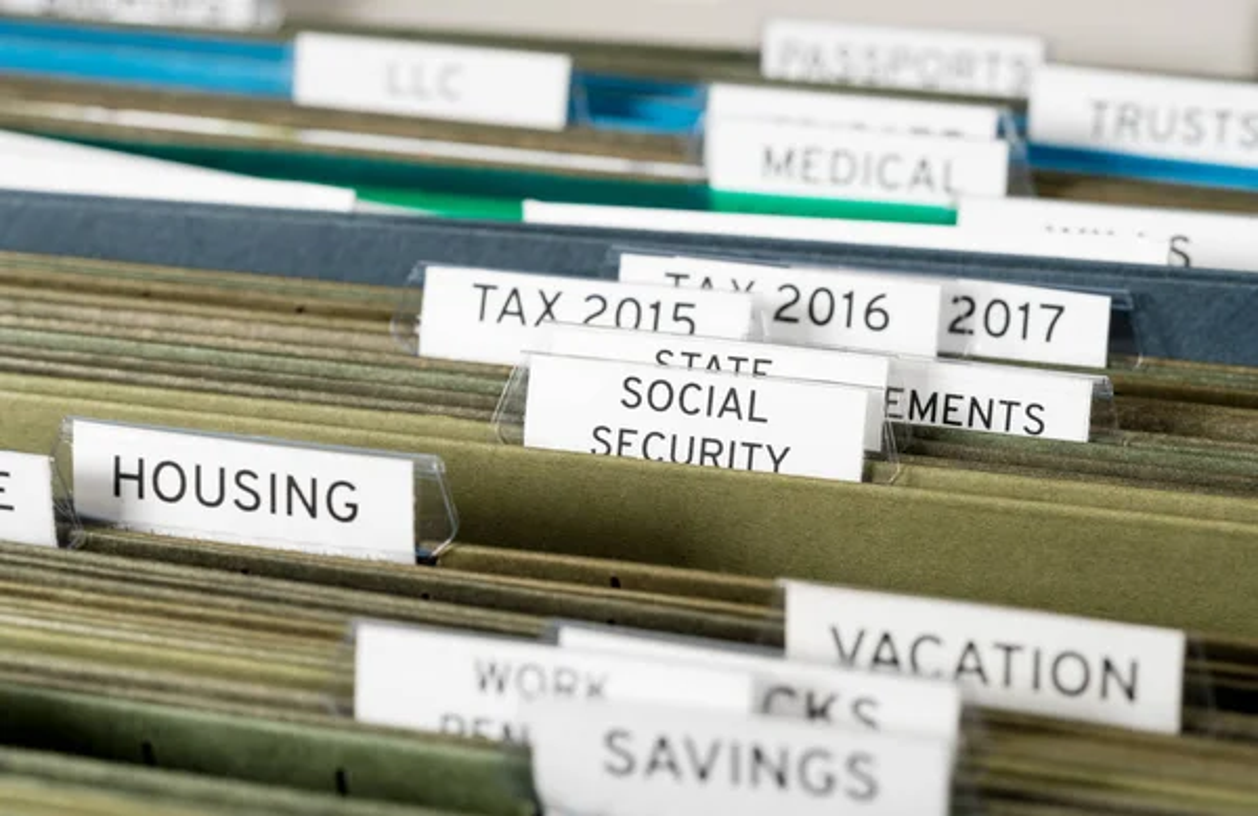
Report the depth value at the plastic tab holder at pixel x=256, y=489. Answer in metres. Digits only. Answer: 0.378
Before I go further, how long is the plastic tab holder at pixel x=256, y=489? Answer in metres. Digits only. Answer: 0.058
